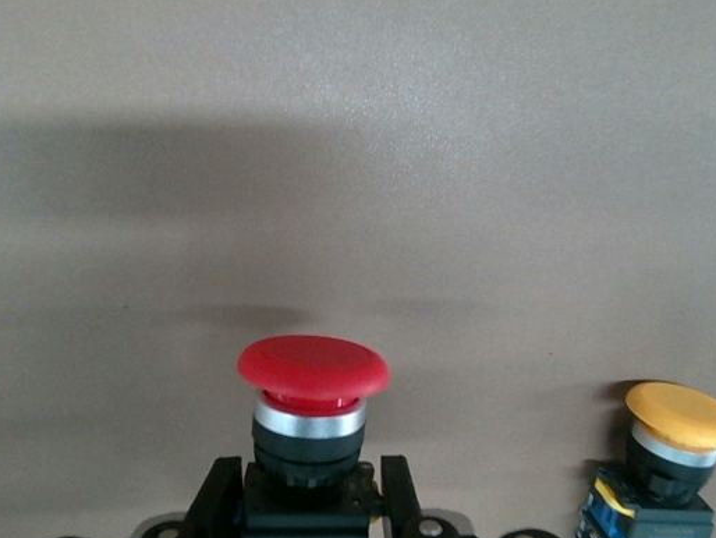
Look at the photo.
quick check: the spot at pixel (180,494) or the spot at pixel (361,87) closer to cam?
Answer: spot at pixel (361,87)
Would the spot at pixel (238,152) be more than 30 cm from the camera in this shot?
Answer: No
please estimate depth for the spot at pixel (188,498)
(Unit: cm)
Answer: 19.7
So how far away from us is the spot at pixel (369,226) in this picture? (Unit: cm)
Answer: 18.1
